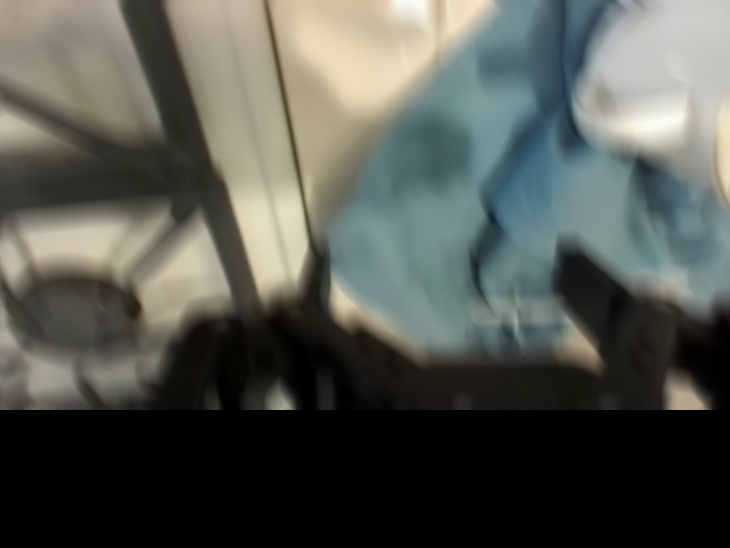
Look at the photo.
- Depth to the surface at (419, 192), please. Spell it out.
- Nine inches
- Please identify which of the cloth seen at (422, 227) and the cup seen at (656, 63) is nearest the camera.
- The cup
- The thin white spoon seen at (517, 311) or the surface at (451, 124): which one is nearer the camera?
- The surface at (451, 124)
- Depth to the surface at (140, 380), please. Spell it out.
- Thirteen inches
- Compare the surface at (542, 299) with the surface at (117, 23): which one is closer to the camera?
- The surface at (117, 23)
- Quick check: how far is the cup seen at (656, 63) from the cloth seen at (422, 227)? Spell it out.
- Five inches
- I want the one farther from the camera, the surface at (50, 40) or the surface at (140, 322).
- The surface at (140, 322)
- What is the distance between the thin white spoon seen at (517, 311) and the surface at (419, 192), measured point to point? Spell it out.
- Five inches
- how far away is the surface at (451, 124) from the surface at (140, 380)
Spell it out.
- Twelve inches
